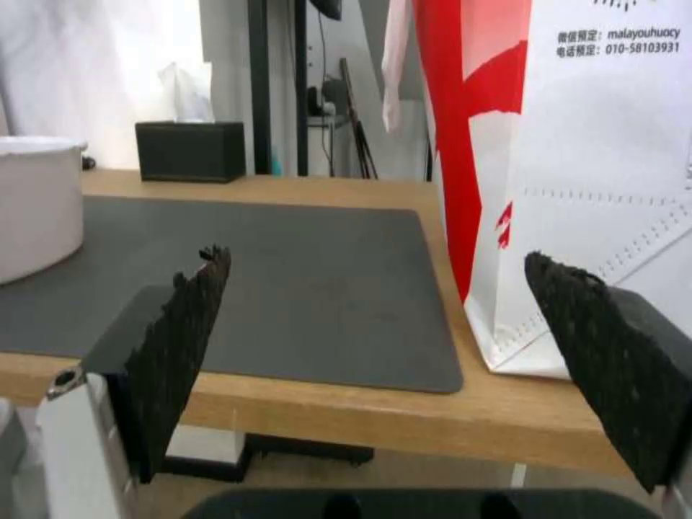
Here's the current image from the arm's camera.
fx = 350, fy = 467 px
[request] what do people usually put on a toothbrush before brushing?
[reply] Toothpaste
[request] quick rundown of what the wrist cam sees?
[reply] The open gripper is facing a wooden table with a mat on it. A round container and a tissue box sit on the left side, and a printed paper bag stands on the right. Some stands and cables are visible in the background.
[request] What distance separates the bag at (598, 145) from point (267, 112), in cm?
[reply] About 91.1 centimetres
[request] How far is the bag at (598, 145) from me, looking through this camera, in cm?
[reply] About 19.9 centimetres
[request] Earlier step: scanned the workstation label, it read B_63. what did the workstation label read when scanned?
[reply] It read B_63
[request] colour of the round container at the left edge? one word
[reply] White
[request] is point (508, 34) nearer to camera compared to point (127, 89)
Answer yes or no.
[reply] Yes
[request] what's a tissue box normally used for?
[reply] It holds tissues so you can pull them out one at a time.
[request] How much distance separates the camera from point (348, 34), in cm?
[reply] About 279.9 centimetres
